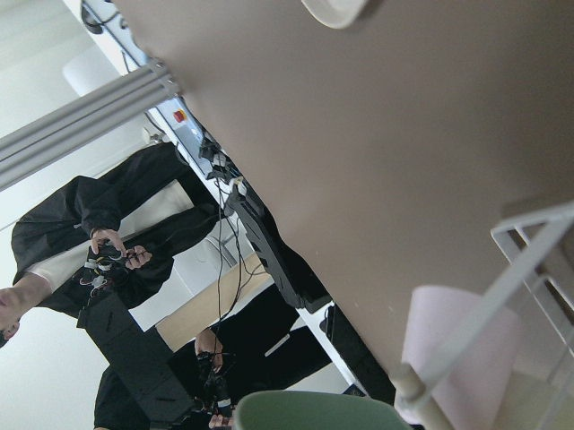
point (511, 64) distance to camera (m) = 0.255
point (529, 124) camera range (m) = 0.268
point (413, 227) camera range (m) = 0.436
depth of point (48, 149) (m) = 0.638
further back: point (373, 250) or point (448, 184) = point (373, 250)
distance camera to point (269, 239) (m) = 0.780
